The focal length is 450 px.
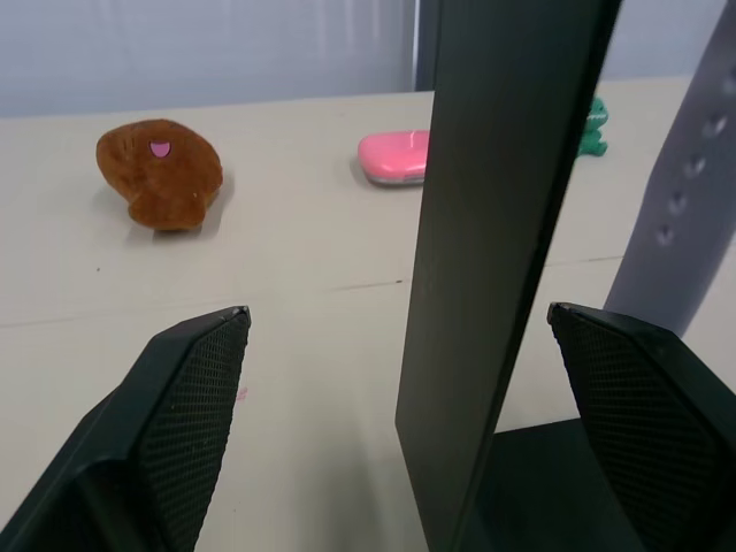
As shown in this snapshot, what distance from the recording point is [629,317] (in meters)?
0.085

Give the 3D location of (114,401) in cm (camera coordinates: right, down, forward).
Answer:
(-3.3, 1.8, 6.1)

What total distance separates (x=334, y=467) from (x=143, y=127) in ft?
0.895

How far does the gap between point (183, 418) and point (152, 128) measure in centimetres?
30.0

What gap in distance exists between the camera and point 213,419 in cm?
7.8

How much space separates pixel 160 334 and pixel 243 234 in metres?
0.224

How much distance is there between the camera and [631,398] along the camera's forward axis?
72mm

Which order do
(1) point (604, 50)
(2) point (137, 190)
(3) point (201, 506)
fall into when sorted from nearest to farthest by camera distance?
1. (1) point (604, 50)
2. (3) point (201, 506)
3. (2) point (137, 190)

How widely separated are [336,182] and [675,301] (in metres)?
0.300

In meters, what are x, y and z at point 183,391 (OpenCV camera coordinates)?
(-0.026, 0.018, 0.067)

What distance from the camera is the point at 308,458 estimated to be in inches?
6.16

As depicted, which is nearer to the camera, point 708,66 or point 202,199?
point 708,66

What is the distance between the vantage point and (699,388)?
62mm

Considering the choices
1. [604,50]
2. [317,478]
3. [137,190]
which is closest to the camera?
[604,50]

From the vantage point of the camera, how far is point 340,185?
0.354 m

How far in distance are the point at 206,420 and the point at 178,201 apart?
0.237 m

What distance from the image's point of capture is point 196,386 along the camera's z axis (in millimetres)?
71

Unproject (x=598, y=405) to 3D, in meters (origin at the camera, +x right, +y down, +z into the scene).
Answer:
(0.045, 0.025, 0.082)

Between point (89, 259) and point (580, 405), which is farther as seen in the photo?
point (89, 259)

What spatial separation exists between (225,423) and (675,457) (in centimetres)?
7.4

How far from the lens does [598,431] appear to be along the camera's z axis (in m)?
0.083

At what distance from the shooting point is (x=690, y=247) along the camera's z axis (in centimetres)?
7.9
